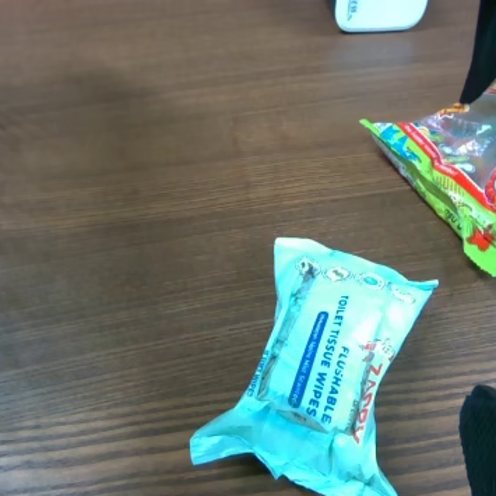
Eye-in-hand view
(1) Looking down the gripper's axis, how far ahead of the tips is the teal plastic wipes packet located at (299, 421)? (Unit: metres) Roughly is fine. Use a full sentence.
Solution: The forward distance from the fingertips along the gripper's pointing direction to the teal plastic wipes packet located at (299, 421) is 0.06 m.
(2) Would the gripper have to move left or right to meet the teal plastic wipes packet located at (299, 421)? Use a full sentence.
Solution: In this image, the teal plastic wipes packet located at (299, 421) sits on the gripper's right.
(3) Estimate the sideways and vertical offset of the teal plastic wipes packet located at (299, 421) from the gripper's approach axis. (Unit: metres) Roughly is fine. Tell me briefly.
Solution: Move the gripper 0.03 m right and 0.06 m down.
